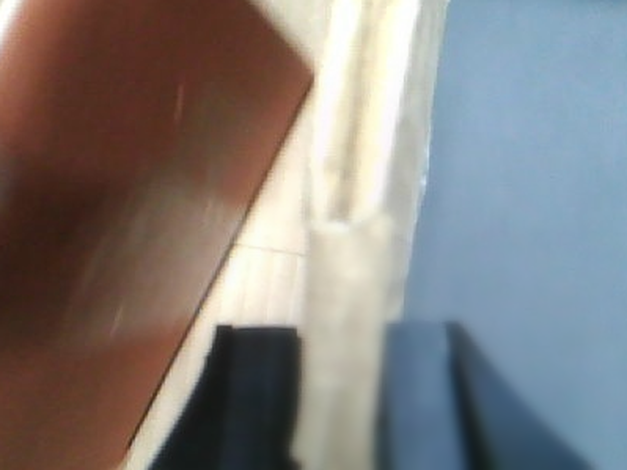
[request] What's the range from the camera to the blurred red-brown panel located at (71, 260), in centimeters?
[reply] 17.4 centimeters
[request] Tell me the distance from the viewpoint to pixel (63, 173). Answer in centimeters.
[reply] 15.4 centimeters
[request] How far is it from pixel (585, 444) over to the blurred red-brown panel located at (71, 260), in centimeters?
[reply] 42.6 centimeters
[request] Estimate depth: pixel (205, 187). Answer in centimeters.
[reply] 22.7 centimeters
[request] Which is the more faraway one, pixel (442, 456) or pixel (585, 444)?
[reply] Pixel (585, 444)
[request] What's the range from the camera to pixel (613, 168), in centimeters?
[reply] 63.6 centimeters
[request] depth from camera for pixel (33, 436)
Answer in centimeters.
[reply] 20.4 centimeters
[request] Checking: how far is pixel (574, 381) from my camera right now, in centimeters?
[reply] 53.6 centimeters
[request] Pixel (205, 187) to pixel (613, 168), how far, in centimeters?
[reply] 49.7 centimeters
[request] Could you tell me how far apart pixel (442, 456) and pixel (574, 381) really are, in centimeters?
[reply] 48.2 centimeters
